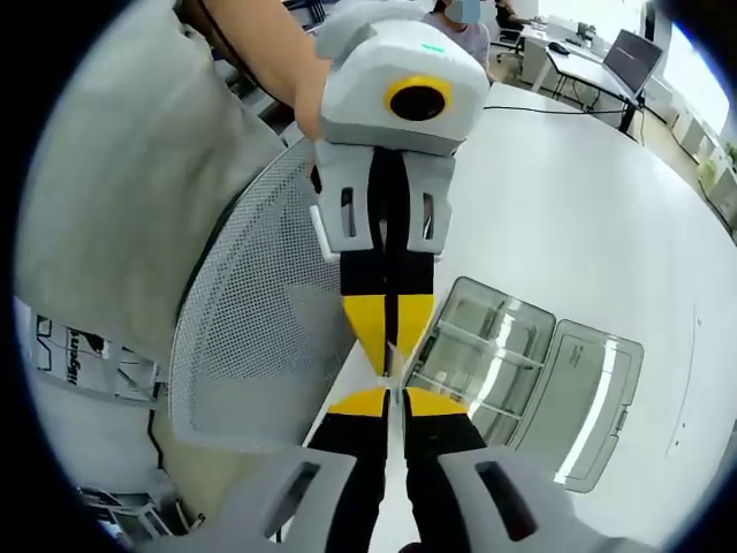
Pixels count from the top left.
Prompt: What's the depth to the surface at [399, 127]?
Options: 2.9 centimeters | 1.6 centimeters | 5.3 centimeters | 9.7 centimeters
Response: 9.7 centimeters

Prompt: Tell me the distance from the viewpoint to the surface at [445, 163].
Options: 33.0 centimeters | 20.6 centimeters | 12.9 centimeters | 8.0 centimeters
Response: 12.9 centimeters

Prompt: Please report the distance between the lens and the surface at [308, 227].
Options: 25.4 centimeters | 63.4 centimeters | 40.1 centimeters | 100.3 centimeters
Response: 25.4 centimeters

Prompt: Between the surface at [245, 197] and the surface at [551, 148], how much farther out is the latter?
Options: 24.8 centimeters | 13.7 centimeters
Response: 13.7 centimeters

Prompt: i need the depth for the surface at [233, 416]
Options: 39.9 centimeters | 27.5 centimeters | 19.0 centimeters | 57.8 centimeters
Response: 19.0 centimeters

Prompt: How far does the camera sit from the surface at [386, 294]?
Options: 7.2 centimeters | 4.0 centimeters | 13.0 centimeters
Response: 13.0 centimeters

